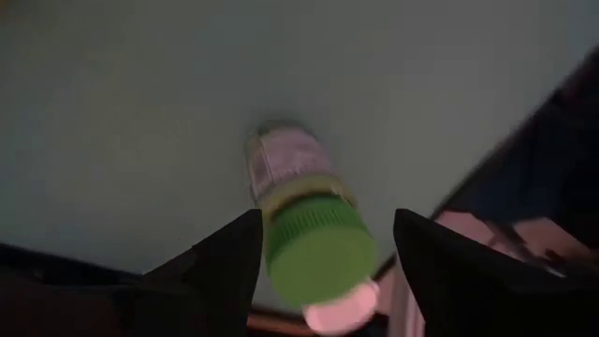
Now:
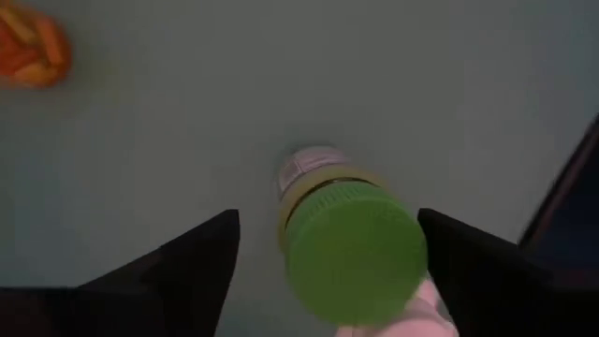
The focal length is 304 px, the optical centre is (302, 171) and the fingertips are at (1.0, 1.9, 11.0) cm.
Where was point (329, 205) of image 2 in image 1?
[313, 231]
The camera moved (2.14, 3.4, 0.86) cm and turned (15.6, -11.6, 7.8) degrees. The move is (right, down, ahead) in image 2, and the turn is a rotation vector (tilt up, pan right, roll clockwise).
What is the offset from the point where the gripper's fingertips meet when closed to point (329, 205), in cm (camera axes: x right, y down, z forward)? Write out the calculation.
Match in image 1: (313, 231)
Lens distortion: small
Corrected for the turn = (313, 231) rotated by (-15.6, 11.6, -7.8) degrees = (396, 321)
Disparity in y = 321 - 205 = 116 px
Pixels from centre = 321 - 171 = 150 px
Depth = (focal length * move down - pixels from centre * move ahead) / disparity = (304 * 3.4 - 150 * 0.86) / 116 = (1033.6 - 129) / 116 = 904.6 / 116 = 7.8 cm
Right of the camera = (x - centre x) * depth / focal length = (329 - 302) * 7.8 / 304 = 0.7 cm
Down from the camera = (y - centre y) * depth / focal length = (205 - 171) * 7.8 / 304 = 0.9 cm
From the fingertips = (right, down, depth) - fingertips = (0.7, 0.9, 7.8) - (1.0, 1.9, 11.0) = (-0.3, -1.0, -3.2) cm
Between the fingers? no
